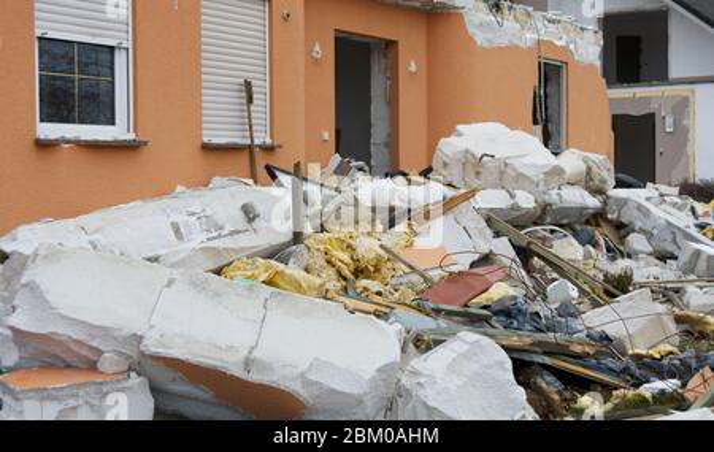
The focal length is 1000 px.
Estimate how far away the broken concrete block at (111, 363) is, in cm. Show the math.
Edges: (96, 362), (130, 363)
Actual span ≈ 17.3 cm
Apparent span = √((130 - 96)² + (363 - 362)²) = 34 px
Distance = focal length · actual span / apparent span = 1000 · 17.3 / 34 = 508.8 cm
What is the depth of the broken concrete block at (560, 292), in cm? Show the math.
Edges: (545, 292), (579, 292)
Actual span ≈ 29.0 cm
Apparent span = 579 - 545 = 34 px
Distance = focal length · actual span / apparent span = 1000 · 29.0 / 34 = 852.9 cm
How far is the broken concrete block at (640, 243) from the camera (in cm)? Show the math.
Edges: (624, 246), (652, 246)
Actual span ≈ 32.8 cm
Apparent span = 652 - 624 = 28 px
Distance = focal length · actual span / apparent span = 1000 · 32.8 / 28 = 1171.4 cm
